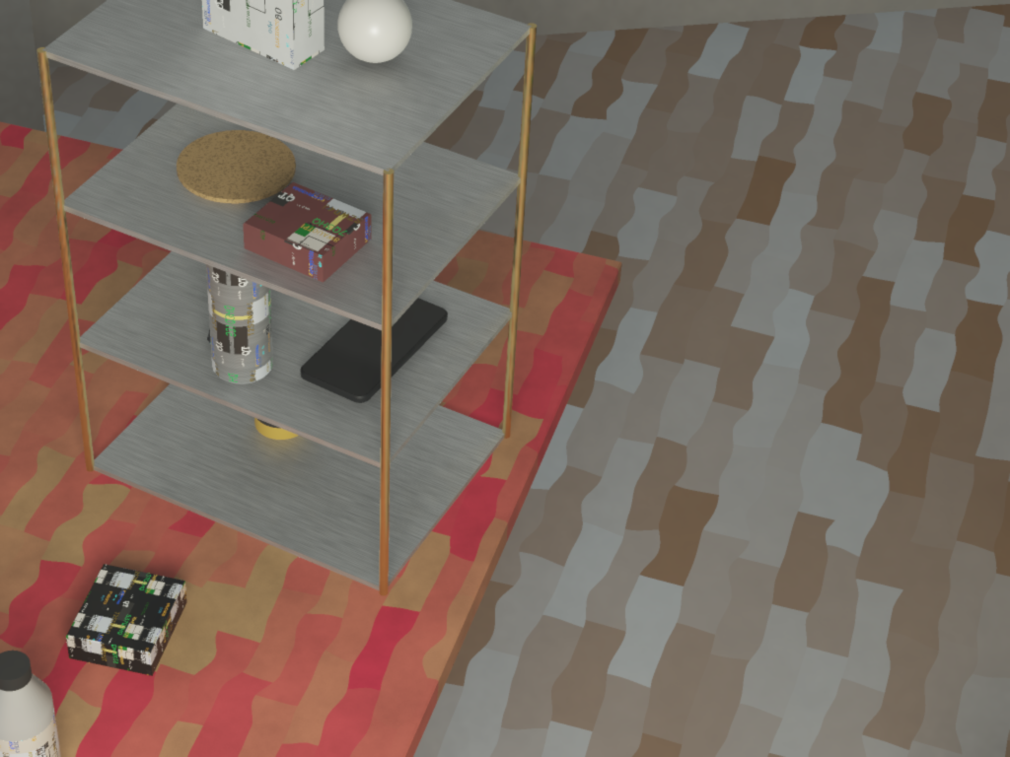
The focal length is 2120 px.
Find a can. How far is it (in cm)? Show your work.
Pixel: (239, 327)
Opposite edges: (210, 325), (270, 321)
Size in the image = √((270 − 210)² + (325 − 321)²) = 60 px
True size ≈ 5.1 cm
Distance from the camera = focal length × true size / size in the image = 2120 × 5.1 / 60 = 180.2 cm
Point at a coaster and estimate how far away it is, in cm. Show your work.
Pixel: (236, 167)
Opposite edges: (177, 166), (295, 166)
Size in the image = 295 − 177 = 118 px
True size ≈ 10.1 cm
Distance from the camera = focal length × true size / size in the image = 2120 × 10.1 / 118 = 181.5 cm
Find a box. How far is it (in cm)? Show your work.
Pixel: (308, 232)
Opposite edges: (259, 210), (355, 252)
Size in the image = √((355 − 259)² + (252 − 210)²) = 105 px
True size ≈ 8.6 cm
Distance from the camera = focal length × true size / size in the image = 2120 × 8.6 / 105 = 173.6 cm
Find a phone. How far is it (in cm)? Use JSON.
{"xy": [361, 352], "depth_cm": 186.9}
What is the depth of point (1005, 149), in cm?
376.7
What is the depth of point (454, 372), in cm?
186.8
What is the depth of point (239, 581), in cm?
188.2
